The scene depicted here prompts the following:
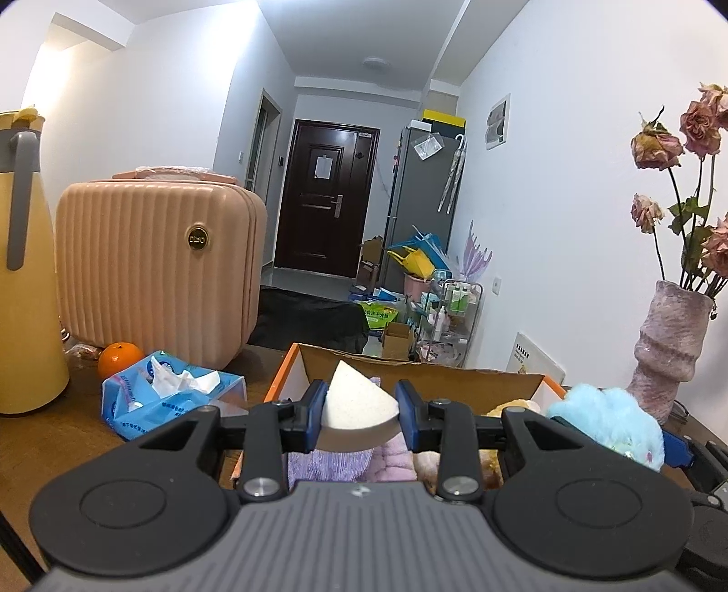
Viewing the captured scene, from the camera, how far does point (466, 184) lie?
258.1 centimetres

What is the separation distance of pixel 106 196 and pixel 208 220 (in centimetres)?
15.6

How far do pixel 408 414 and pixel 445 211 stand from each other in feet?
9.697

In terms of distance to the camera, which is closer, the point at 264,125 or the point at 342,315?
the point at 342,315

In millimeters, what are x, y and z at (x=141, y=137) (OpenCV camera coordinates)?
(-1865, -1408, 2170)

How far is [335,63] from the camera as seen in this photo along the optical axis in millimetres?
3276

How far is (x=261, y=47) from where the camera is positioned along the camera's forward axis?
2.433 metres

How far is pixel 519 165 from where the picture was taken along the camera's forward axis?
159.3 cm

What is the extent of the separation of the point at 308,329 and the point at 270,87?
312.7 cm

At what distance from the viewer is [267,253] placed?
14.708 feet

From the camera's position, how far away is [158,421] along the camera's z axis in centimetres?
24.7

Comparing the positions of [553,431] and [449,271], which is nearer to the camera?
[553,431]

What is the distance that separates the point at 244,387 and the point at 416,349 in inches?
78.62

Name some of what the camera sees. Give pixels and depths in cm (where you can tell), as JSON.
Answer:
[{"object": "yellow thermos jug", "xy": [23, 292]}, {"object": "blue plush", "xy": [605, 424], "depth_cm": 13.3}, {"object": "orange-edged cardboard box", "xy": [291, 364], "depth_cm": 34.6}, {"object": "purple cloth", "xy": [346, 460], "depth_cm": 22.8}, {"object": "pink ribbed suitcase", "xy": [155, 269], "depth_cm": 34.5}, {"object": "blue tissue pack", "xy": [171, 400], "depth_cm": 25.8}]

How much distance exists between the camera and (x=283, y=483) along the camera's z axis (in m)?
0.061

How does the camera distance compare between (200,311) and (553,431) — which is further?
(200,311)

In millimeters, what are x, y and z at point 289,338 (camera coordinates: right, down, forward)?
(-264, 123, 1206)

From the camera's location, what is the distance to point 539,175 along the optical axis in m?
1.372
